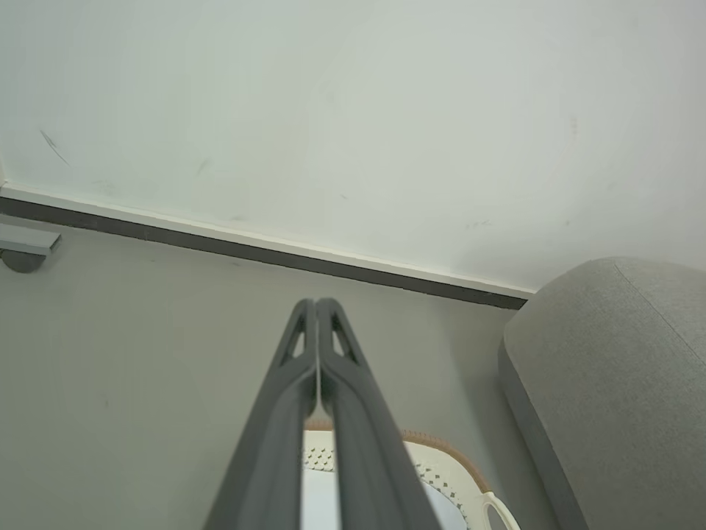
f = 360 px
What is the distance between the camera and pixel column 366, row 164?
Answer: 68.5cm
Less than 30cm between the lens and pixel column 633, row 93?
Answer: No
what is distance between pixel column 128, row 299 and pixel column 633, row 93
Answer: 94.7cm
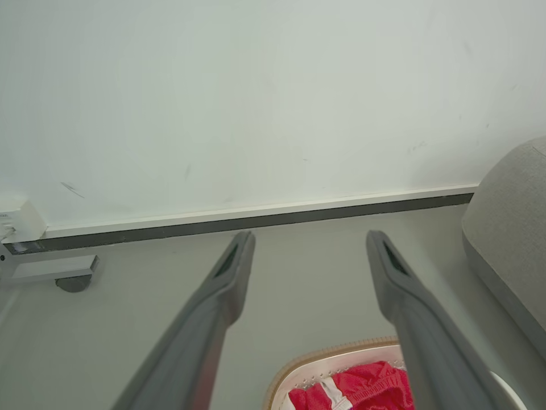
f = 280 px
What is the distance between the camera and pixel column 211, row 19?
Answer: 51.0cm
Less than 40cm between the lens and pixel column 362, row 284?
Answer: No
what is distance between pixel column 362, row 284 and pixel column 11, row 293
Answer: 79.6cm
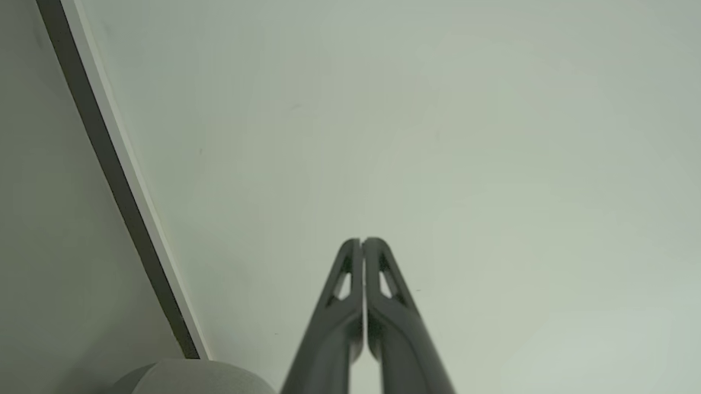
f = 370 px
What is the distance between the camera and pixel column 689, row 338?
Answer: 82.5cm
Less than 160cm between the lens and pixel column 308, row 164?
Answer: Yes
what is distance between pixel column 611, row 203 and pixel column 308, row 164
Answer: 56.5cm
